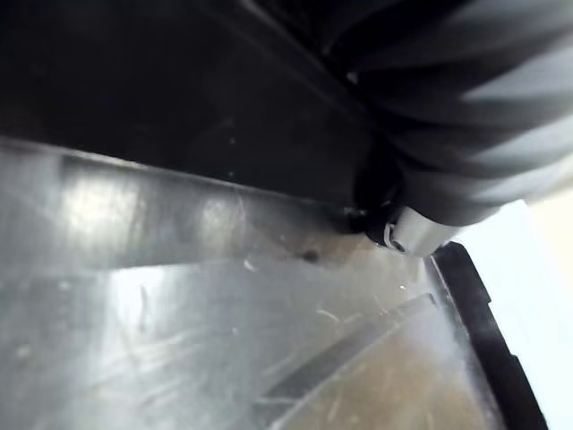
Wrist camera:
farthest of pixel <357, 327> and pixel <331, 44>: Pixel <357, 327>.
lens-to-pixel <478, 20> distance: 4.5 centimetres.
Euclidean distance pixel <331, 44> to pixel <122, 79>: 4.2 centimetres.
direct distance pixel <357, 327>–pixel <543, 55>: 9.0 centimetres.
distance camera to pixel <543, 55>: 4.7 centimetres.
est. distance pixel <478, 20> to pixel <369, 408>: 11.3 centimetres.
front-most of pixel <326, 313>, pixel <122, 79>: Pixel <122, 79>.
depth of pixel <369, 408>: 10.2 centimetres.
